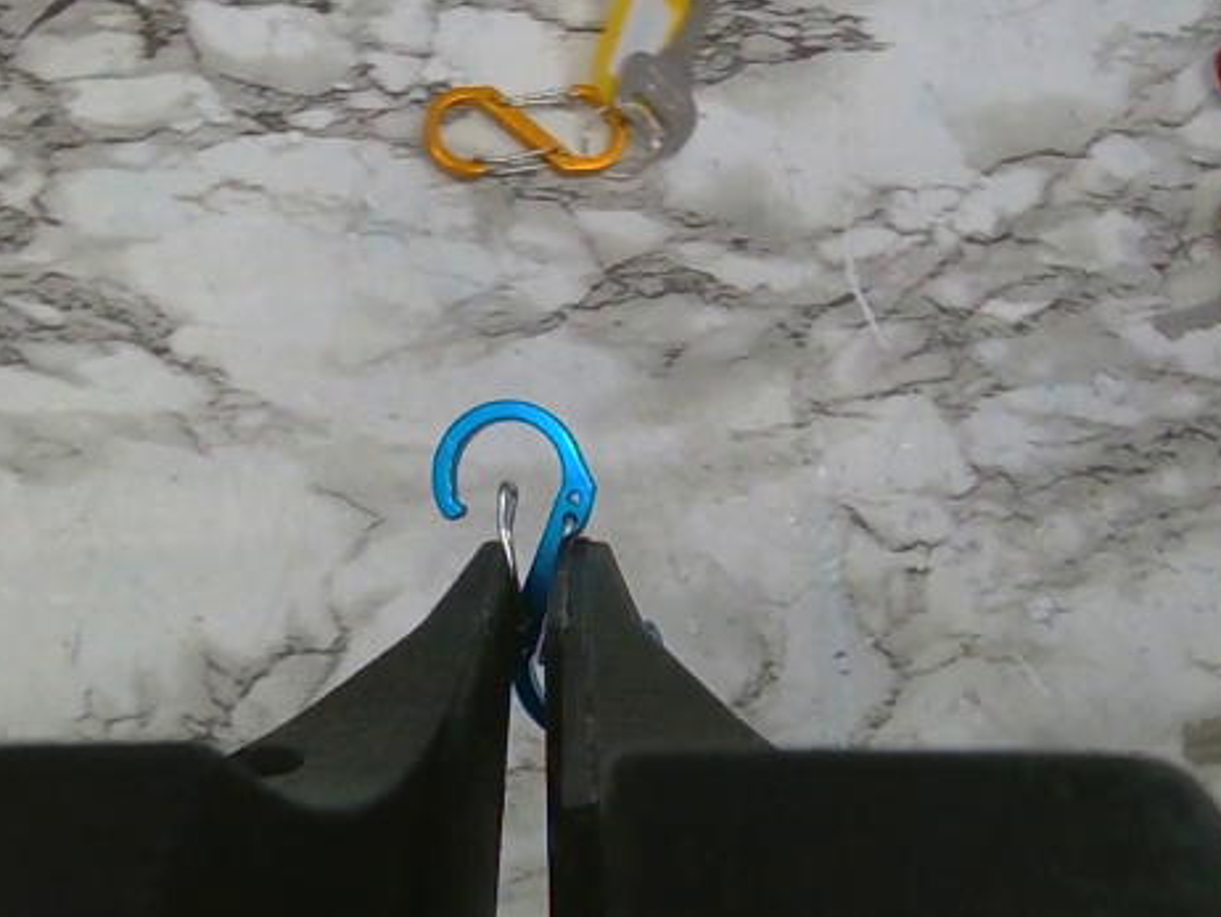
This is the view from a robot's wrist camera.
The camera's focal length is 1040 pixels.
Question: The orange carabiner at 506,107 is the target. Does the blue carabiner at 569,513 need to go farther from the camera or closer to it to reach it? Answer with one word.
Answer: Farther.

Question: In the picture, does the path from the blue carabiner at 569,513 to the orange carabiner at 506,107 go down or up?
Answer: Up.

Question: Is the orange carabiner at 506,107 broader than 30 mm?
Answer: No.

